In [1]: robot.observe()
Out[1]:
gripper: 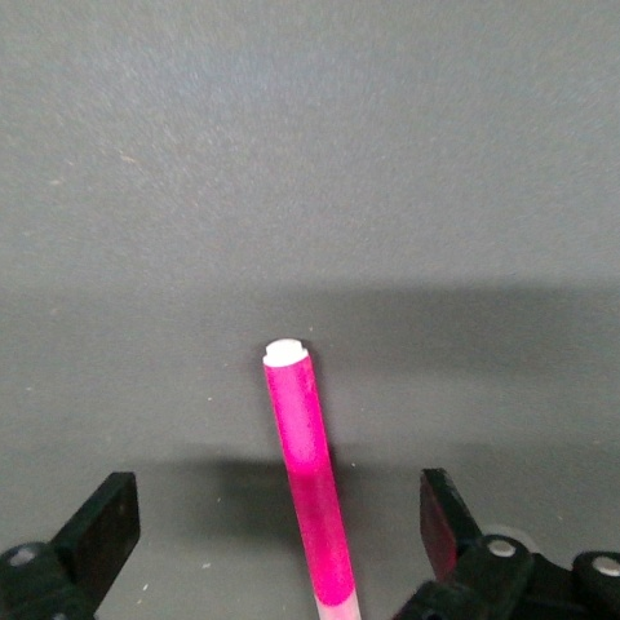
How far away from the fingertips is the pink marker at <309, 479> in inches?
0.5
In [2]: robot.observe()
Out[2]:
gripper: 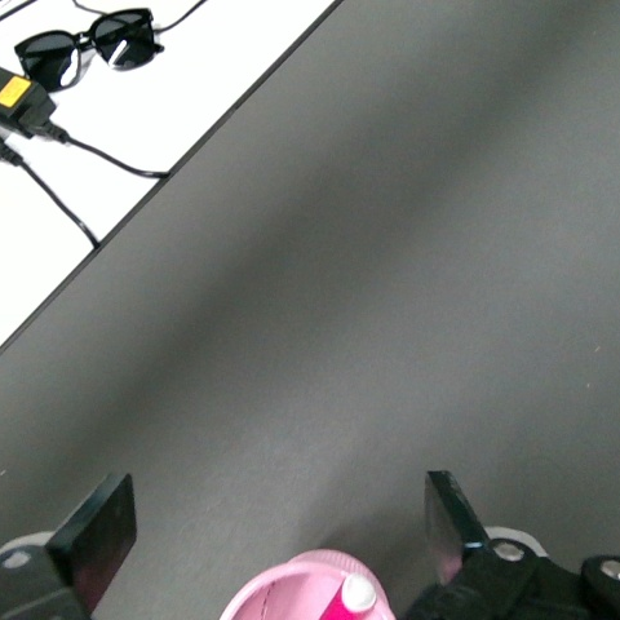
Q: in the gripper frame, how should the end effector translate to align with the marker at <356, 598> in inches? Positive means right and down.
(1.1, 2.4)
